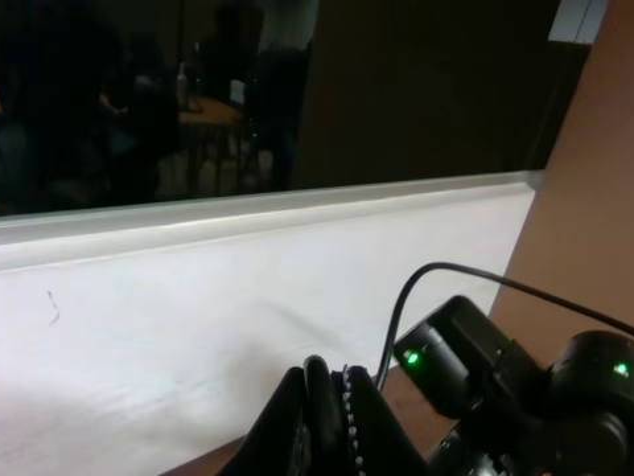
### distance camera the spot at (272,372)
Measure in cm.
63.5 centimetres

### depth from camera for the spot at (449,91)
Measure in cm.
67.2 centimetres

### Is the spot at (167,381) set back farther from the camera than the spot at (144,212)? True or false?
True

### The spot at (307,221) further away than the spot at (544,135)? True or false?
False

### Kindly provide the distance between the spot at (167,381) and the spot at (410,316). Measure in cm.
46.0 centimetres

